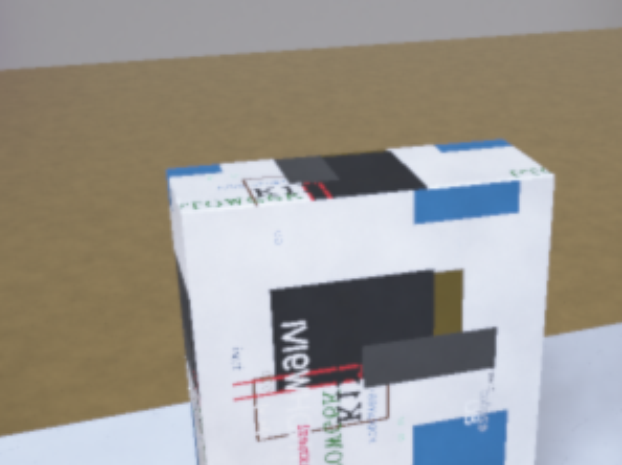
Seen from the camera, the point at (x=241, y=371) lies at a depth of 0.436 metres.
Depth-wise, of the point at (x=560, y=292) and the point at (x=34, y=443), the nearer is the point at (x=34, y=443).
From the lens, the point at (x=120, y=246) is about 2.738 metres away.
